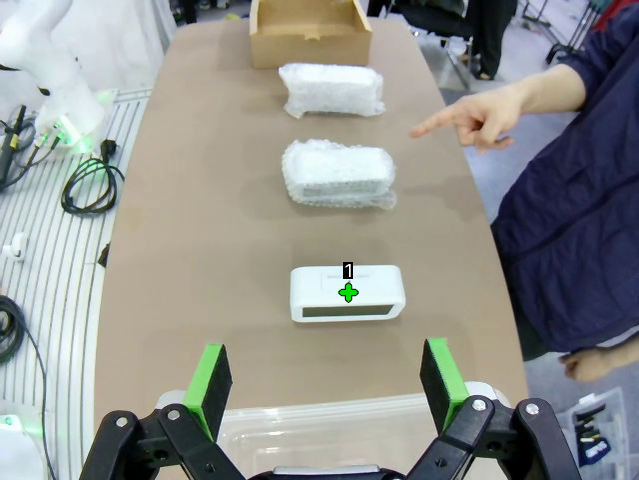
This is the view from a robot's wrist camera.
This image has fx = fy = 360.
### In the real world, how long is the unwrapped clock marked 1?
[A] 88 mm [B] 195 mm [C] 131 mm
C

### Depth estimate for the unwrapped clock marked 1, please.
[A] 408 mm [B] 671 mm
A

